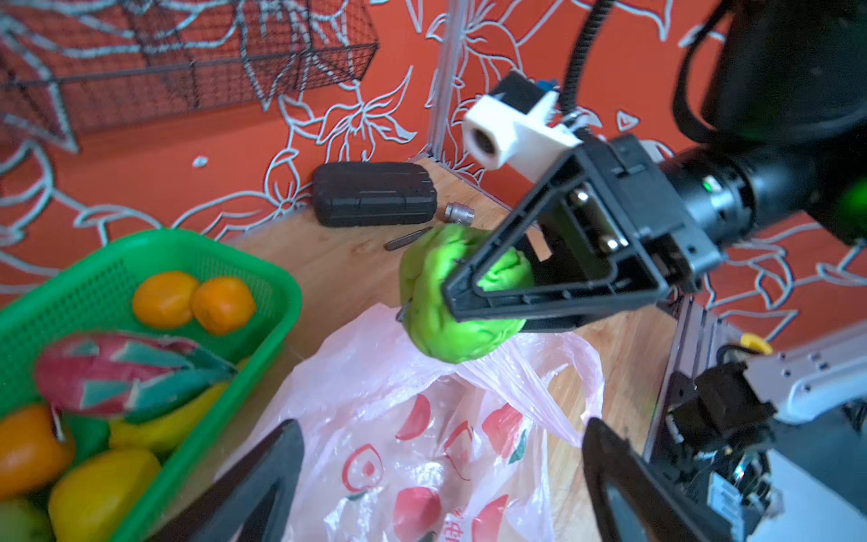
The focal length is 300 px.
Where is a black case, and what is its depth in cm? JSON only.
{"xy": [362, 193], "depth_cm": 59.8}
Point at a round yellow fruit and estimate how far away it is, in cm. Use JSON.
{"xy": [95, 495], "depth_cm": 25.7}
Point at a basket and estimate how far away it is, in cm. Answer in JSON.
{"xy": [86, 300], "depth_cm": 37.2}
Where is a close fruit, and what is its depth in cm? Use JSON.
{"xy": [164, 294], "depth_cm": 40.4}
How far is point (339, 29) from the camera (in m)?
0.531
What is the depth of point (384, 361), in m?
0.291
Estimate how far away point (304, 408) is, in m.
0.235
